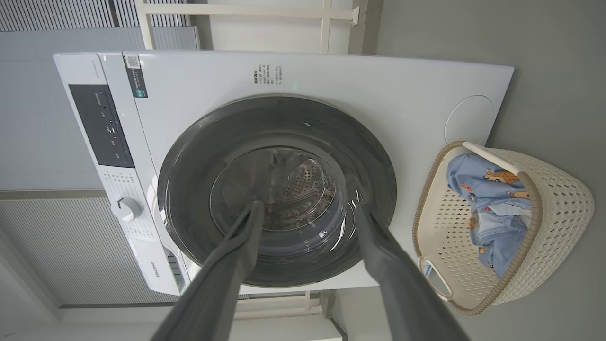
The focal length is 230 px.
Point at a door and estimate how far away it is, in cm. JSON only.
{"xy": [189, 189], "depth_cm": 42.8}
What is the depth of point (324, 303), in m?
1.755
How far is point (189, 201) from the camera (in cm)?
44.3
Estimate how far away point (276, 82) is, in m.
0.383
